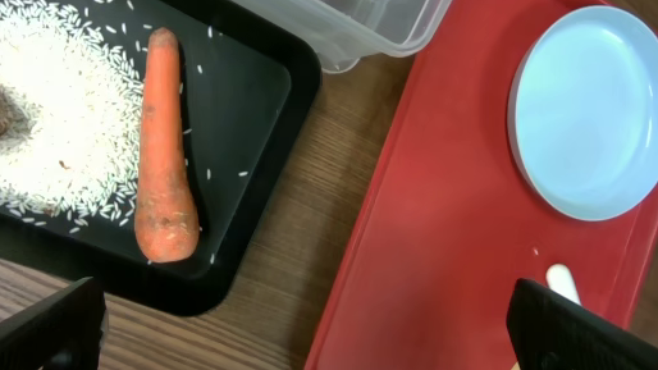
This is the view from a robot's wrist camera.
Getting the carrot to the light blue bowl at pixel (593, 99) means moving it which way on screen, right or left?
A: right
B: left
A

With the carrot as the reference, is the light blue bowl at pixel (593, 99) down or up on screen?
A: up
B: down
A

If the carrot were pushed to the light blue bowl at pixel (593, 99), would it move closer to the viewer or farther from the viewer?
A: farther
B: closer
A

